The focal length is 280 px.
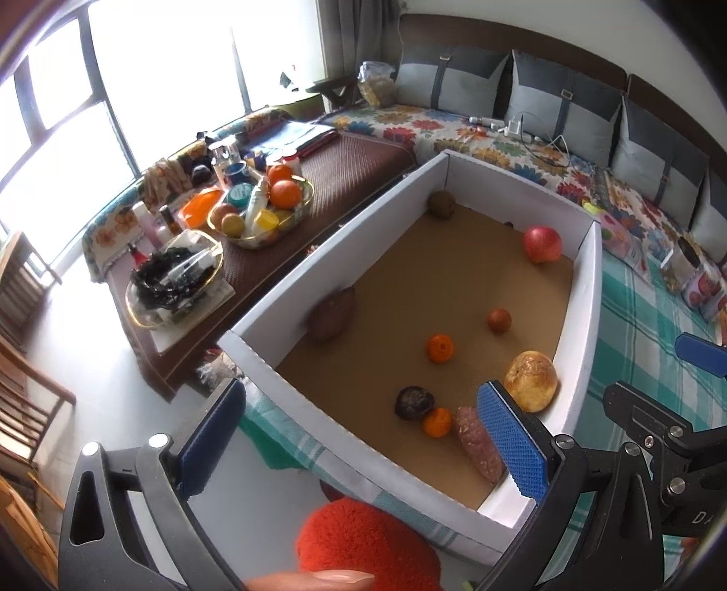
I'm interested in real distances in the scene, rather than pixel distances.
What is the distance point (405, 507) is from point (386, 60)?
1.801 m

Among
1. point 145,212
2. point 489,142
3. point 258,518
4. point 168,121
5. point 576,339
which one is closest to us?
point 576,339

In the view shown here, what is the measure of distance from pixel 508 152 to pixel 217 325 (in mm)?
1057

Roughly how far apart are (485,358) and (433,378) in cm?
7.2

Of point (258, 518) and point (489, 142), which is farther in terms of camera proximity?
point (489, 142)

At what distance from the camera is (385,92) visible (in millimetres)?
1111

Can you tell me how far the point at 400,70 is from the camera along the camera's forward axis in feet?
3.562

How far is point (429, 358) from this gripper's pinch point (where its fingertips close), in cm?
20.8

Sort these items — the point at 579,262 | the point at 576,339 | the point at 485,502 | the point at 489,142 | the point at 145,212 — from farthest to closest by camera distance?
the point at 489,142
the point at 145,212
the point at 579,262
the point at 576,339
the point at 485,502

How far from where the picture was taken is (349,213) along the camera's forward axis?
26.07 inches

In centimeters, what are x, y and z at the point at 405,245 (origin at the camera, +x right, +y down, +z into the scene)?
(7.1, -8.7, 43.3)

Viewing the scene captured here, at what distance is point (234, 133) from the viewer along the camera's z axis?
2.947 ft

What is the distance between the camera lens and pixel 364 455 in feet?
0.569

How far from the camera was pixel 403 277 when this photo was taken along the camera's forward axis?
394 mm

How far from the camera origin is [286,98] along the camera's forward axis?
114.8cm

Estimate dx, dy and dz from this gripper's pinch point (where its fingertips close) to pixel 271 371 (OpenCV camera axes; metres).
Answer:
(-0.073, 0.023, 0.086)

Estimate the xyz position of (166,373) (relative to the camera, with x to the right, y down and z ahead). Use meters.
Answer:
(-0.358, 0.135, 0.418)

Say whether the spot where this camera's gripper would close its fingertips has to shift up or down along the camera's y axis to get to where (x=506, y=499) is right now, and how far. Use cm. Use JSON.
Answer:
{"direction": "down", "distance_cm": 13.9}

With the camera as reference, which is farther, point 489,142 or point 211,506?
point 489,142

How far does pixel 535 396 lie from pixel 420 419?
124mm

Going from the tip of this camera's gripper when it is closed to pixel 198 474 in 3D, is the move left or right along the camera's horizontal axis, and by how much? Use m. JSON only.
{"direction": "left", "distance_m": 0.048}

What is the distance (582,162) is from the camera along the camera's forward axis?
0.827 metres

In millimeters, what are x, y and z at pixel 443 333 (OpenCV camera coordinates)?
(103, 40, 338)

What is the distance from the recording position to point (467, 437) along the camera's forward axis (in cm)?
23.6

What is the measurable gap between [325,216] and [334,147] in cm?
40.5

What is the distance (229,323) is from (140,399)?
1.070 metres

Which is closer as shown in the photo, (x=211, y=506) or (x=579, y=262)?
(x=579, y=262)
